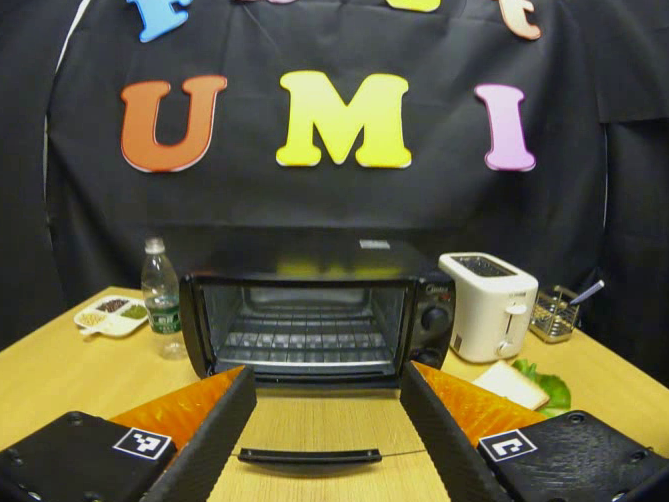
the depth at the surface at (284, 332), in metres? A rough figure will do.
0.47
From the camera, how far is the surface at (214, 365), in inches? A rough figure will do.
15
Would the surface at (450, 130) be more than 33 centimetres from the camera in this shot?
yes
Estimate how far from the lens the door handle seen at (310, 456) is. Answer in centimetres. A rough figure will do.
24
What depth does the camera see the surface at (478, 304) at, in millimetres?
413
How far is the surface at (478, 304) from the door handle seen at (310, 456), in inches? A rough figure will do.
12
